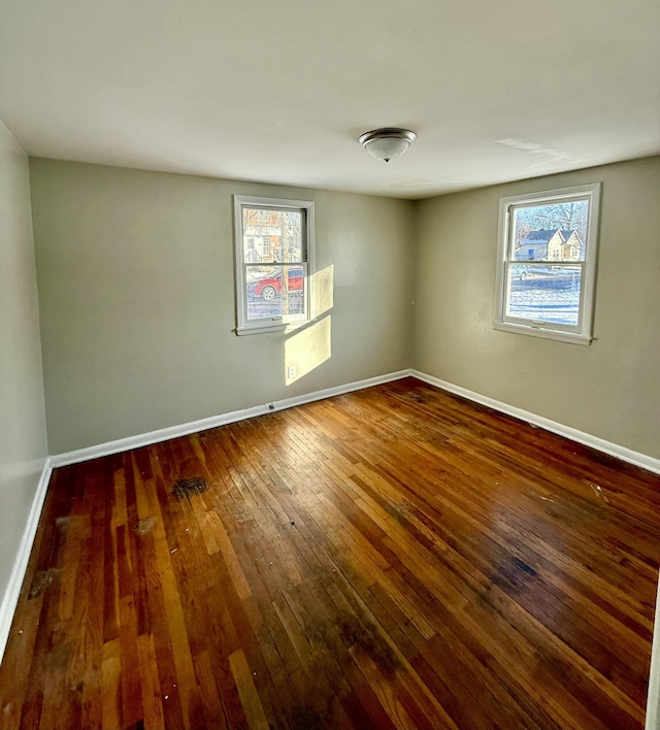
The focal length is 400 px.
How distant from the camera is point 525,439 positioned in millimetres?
3734

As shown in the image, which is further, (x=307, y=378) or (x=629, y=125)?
(x=307, y=378)

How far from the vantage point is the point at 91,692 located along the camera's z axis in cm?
156

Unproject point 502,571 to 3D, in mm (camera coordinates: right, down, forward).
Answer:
(927, 1109, 2166)

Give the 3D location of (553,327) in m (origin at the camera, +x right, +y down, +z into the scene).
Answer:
(2.13, -0.36, 3.86)

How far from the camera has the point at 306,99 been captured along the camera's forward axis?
196 cm

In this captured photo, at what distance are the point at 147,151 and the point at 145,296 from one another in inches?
47.1

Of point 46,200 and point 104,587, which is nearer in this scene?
point 104,587

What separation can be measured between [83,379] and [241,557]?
211 centimetres

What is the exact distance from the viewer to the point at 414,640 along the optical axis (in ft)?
5.82

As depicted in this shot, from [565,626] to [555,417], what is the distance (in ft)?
8.00

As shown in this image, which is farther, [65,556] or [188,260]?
[188,260]

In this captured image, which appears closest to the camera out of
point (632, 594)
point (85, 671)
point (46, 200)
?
point (85, 671)

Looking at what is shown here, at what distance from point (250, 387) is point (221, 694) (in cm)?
295

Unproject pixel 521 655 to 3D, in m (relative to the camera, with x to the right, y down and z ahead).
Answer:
(0.81, 1.23, 1.70)

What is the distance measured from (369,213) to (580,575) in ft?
13.4

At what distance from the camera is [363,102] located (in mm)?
1992

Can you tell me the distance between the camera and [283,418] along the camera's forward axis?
14.1 ft

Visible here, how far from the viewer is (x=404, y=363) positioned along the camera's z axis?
221 inches

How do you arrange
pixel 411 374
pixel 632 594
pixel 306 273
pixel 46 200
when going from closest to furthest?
pixel 632 594 < pixel 46 200 < pixel 306 273 < pixel 411 374

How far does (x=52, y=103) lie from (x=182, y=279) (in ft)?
5.78

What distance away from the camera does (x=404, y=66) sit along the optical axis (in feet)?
5.39

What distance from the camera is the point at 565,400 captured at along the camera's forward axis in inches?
149
